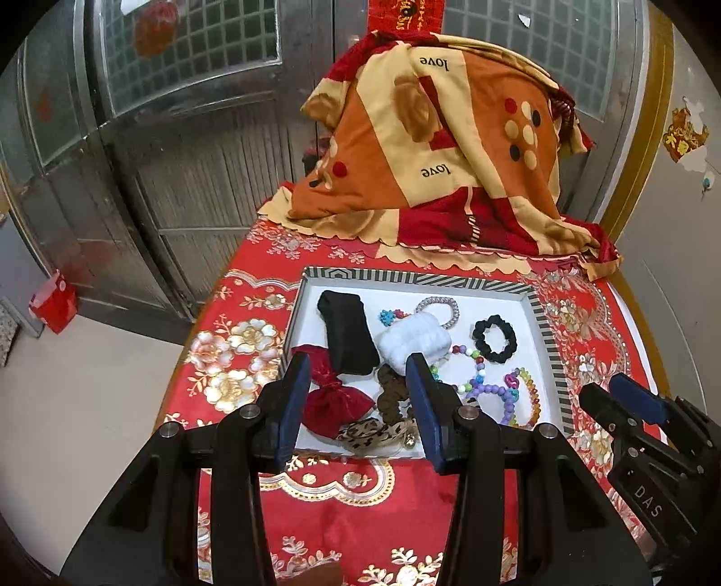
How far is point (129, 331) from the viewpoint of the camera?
1242 millimetres

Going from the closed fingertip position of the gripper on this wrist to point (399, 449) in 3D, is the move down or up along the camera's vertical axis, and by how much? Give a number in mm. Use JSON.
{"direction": "down", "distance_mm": 117}

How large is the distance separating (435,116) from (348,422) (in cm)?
51.2

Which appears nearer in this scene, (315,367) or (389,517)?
(389,517)

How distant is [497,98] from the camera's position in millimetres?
394

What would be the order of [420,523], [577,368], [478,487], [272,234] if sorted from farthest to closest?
1. [272,234]
2. [577,368]
3. [420,523]
4. [478,487]

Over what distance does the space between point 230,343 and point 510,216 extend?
516 mm

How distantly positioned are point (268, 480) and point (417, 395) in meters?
0.223

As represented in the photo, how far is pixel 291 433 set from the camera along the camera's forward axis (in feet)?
0.268

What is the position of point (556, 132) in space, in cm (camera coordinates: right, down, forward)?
(45.8, -37.2, 43.1)

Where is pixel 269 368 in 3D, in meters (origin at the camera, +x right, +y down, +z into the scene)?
(-0.103, 0.087, 0.307)

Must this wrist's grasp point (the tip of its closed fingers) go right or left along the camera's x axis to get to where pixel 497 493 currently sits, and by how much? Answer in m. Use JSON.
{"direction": "right", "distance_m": 0.033}

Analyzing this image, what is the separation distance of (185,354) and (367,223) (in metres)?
0.341

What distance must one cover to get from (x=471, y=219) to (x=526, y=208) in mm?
114

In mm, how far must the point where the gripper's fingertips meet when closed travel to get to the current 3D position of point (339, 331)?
165

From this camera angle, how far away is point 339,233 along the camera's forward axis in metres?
0.462

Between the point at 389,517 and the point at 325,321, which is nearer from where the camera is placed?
the point at 389,517

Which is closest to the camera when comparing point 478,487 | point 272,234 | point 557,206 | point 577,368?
point 478,487

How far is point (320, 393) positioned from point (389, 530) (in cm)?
15.9

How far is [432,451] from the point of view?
0.239 feet

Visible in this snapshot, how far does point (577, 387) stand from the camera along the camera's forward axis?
0.916ft

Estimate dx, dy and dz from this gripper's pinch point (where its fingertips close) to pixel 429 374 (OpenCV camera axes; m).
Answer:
(0.028, -0.004, -0.027)

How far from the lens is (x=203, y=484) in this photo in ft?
0.690

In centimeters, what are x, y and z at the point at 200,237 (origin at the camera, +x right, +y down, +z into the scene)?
(-58.2, -21.1, 90.1)

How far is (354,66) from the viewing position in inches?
16.26

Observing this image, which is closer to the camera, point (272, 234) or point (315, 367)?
point (315, 367)

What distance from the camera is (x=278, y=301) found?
1.229ft
